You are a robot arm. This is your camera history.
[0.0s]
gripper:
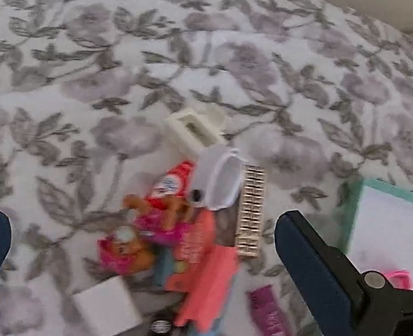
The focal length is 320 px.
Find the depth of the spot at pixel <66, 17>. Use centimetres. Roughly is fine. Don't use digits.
Thirty-six centimetres
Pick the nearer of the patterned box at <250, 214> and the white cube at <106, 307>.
The white cube
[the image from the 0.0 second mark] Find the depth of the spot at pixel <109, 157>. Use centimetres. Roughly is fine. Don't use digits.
Twenty-nine centimetres
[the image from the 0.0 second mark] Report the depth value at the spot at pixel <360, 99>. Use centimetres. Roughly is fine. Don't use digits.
Thirty-four centimetres
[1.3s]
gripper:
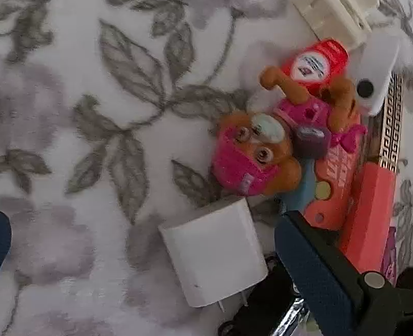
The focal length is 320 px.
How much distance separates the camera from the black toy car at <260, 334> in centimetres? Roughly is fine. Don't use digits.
Fifteen centimetres
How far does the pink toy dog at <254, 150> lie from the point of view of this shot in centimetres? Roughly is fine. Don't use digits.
Fifteen centimetres
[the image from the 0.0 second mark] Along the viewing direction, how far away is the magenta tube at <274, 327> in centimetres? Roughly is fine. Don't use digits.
Twenty-four centimetres
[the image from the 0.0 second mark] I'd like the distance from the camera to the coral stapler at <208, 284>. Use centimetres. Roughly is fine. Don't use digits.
Twenty-one centimetres
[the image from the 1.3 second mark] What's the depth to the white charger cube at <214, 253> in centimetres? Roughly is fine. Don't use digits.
Fourteen centimetres
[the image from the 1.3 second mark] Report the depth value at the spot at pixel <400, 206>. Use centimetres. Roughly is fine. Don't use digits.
Twenty centimetres
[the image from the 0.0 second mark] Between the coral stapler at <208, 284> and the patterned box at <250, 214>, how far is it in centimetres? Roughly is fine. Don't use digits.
Eight centimetres
